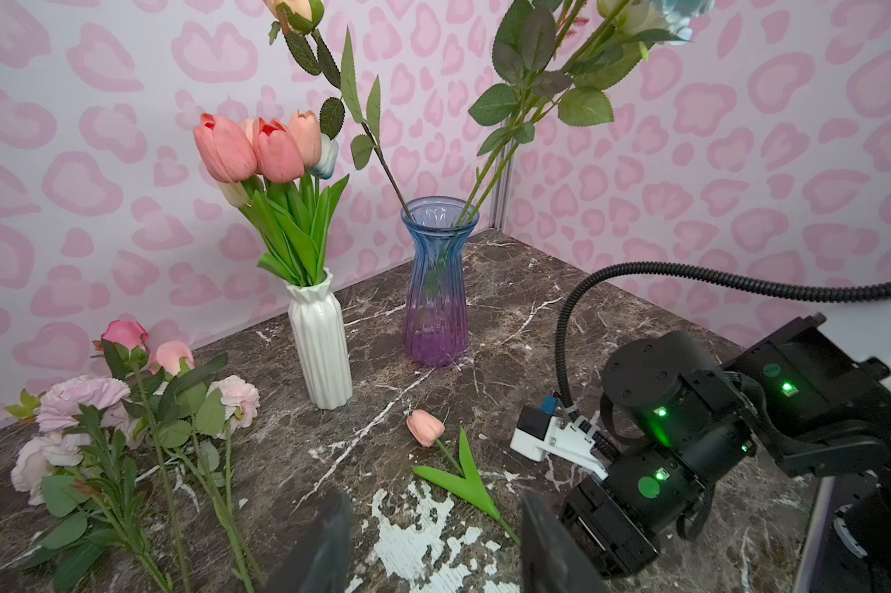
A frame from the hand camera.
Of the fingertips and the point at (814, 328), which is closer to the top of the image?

the point at (814, 328)

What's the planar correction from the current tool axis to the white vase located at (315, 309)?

left: 132 millimetres and down: 87 millimetres

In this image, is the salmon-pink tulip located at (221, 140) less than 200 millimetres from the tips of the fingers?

no

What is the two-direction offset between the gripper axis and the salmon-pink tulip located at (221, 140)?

left: 154 millimetres and up: 77 millimetres

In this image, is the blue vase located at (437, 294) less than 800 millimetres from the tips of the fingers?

yes

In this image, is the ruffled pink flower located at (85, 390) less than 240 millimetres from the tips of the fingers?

no

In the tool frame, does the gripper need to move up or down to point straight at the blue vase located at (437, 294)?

down

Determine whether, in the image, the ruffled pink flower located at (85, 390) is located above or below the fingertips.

above

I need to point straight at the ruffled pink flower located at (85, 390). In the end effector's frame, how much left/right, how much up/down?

left: 357 millimetres and down: 141 millimetres

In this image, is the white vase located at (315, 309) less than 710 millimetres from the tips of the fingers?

yes

